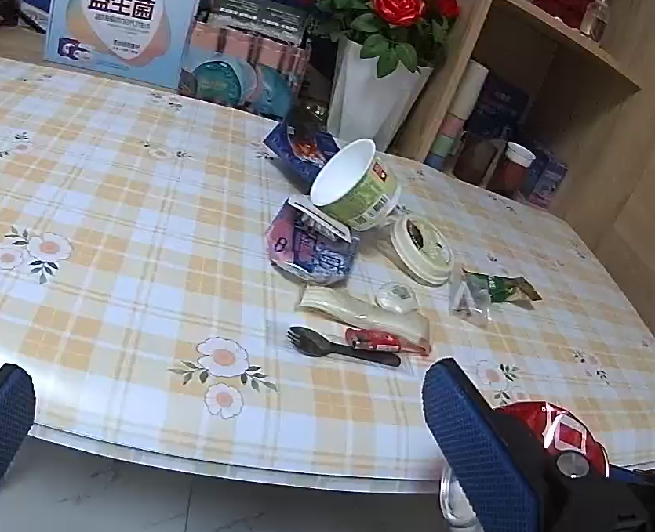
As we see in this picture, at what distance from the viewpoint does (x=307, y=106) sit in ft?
3.152

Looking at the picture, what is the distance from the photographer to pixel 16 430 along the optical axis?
0.286 ft

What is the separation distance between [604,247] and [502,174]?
0.332 meters

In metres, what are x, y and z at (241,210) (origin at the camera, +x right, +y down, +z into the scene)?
(-0.091, -0.060, 0.511)

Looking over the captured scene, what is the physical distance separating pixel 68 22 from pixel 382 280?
70.4 centimetres

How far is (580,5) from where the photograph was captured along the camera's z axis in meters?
0.850

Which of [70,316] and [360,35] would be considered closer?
[70,316]

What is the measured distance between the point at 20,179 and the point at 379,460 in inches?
16.36

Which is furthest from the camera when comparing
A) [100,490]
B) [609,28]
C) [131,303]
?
[609,28]

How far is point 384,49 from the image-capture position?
0.680 metres

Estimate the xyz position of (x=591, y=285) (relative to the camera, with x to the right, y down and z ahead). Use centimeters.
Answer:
(46.9, 4.2, 75.9)

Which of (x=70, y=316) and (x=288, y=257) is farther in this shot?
(x=288, y=257)

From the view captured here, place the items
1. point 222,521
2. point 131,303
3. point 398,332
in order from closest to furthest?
1. point 131,303
2. point 398,332
3. point 222,521

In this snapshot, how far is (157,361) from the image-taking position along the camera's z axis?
0.318 metres

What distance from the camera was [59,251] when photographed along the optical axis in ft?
1.163

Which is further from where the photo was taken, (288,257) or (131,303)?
(288,257)

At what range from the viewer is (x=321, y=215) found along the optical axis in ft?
1.532

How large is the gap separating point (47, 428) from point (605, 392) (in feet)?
1.929

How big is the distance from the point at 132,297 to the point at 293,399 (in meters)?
0.146

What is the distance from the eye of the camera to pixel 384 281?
510mm

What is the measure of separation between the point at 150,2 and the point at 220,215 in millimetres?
487

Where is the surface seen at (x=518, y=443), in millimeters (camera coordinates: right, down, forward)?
(38, 34, 85)

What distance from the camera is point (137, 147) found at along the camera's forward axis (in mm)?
534
